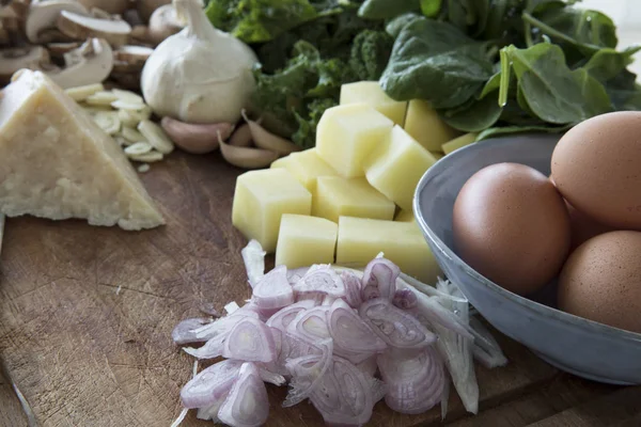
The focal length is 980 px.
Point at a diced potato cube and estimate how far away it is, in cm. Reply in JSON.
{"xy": [388, 243], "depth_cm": 41.9}
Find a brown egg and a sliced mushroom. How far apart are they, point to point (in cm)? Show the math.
Brown egg: pixel (512, 226), depth ≈ 36.5 cm
Sliced mushroom: pixel (93, 28), depth ≈ 55.5 cm
Difference across the image ≈ 22.7 cm
Depth difference = 55.5 - 36.5 = 19.0 cm
Total distance = √(difference across the image² + depth difference²) = √(22.7² + 19.0²) = 29.6 cm
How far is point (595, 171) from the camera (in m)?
0.363
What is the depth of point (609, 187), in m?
0.362
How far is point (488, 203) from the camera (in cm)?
37.1
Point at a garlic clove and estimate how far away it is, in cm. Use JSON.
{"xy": [196, 135], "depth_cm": 50.1}
